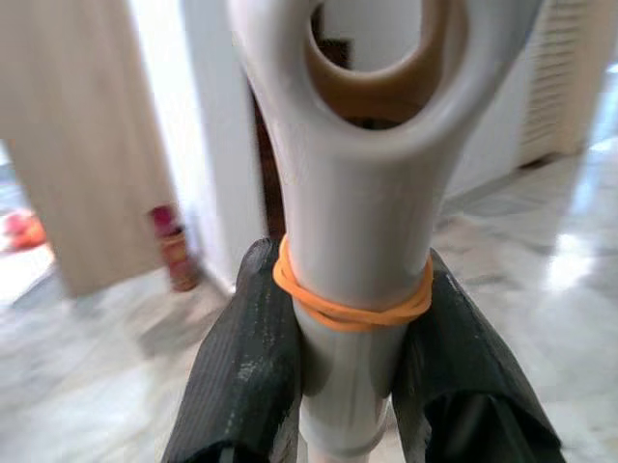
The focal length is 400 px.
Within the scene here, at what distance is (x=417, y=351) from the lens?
67 millimetres

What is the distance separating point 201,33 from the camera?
933mm

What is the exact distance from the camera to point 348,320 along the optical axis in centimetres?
5.9

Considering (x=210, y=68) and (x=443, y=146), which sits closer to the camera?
(x=443, y=146)

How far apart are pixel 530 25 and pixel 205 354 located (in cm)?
7.1

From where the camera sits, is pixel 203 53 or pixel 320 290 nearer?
pixel 320 290

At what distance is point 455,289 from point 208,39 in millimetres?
1021

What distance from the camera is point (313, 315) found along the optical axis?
6.1 centimetres

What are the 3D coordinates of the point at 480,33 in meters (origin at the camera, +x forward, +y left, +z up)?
(0.055, -0.023, 0.027)

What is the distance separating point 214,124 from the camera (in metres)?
1.013

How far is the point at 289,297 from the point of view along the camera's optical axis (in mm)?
71

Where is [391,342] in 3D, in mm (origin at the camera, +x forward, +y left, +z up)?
(65, -13, -19)

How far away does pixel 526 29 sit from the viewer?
0.056 meters

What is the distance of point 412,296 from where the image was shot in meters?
0.061

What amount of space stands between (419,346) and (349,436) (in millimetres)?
35

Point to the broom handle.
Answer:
(352, 242)

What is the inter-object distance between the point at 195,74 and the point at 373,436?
3.288ft
